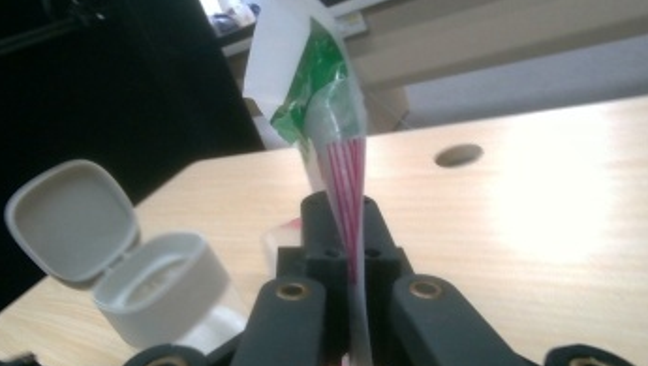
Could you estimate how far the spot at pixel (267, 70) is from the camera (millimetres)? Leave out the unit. 114
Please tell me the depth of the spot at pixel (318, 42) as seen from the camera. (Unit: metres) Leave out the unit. 0.105
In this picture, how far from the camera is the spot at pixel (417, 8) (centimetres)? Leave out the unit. 158.9
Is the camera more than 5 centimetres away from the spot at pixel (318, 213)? Yes.
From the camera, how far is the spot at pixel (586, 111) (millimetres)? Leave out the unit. 443
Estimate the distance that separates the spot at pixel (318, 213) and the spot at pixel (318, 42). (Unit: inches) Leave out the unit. 1.7
